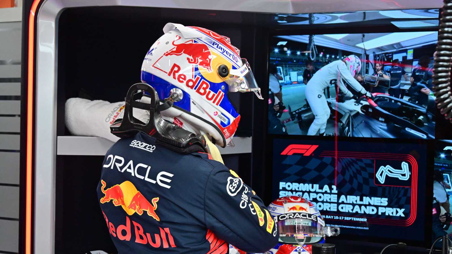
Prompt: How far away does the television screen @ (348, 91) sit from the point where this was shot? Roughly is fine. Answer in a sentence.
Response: It's about 1.9 meters away.

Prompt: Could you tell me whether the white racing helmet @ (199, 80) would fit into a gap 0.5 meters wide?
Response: Yes.

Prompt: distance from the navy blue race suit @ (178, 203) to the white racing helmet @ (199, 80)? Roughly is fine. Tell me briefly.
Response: Around 0.3 meters.

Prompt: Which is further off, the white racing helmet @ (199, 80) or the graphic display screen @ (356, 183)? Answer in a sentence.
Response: The graphic display screen is deeper.

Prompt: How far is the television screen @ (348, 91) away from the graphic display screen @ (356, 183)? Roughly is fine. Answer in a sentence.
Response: It comes to 0.3 meters.

